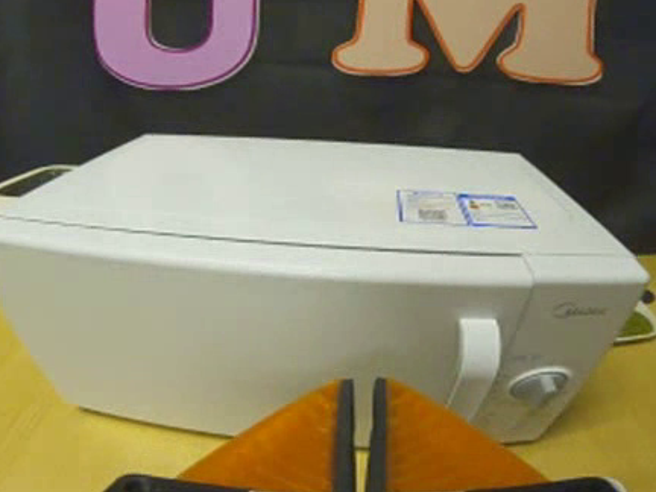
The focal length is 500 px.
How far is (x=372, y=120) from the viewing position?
1.988 feet

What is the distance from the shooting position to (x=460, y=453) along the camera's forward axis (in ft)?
0.33

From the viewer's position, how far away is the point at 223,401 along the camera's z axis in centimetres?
31.5

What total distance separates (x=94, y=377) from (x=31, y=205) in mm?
146

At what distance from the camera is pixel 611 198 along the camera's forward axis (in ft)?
2.05

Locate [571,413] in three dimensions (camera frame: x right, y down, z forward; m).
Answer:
(0.231, 0.192, 0.404)

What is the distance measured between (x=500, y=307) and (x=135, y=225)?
20.6 centimetres

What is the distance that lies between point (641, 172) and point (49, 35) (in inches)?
36.64

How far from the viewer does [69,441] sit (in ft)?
1.20

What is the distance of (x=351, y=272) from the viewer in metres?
0.23

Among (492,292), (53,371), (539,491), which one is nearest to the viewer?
(539,491)

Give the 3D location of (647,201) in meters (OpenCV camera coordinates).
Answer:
(0.480, -0.068, 0.615)

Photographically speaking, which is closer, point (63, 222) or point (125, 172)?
point (63, 222)

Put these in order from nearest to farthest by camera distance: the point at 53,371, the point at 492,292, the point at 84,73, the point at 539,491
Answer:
the point at 539,491 < the point at 492,292 < the point at 53,371 < the point at 84,73

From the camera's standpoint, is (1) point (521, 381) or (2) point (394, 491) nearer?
(2) point (394, 491)

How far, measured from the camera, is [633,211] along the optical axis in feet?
2.06

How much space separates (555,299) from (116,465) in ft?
1.21

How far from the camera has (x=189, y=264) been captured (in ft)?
0.78

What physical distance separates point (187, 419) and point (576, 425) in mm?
344

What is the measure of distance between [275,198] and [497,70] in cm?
40.3

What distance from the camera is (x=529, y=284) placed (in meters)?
0.23

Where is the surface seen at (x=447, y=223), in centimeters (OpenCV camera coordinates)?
(7.1, -1.4, 28.1)

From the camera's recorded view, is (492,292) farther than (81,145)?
No
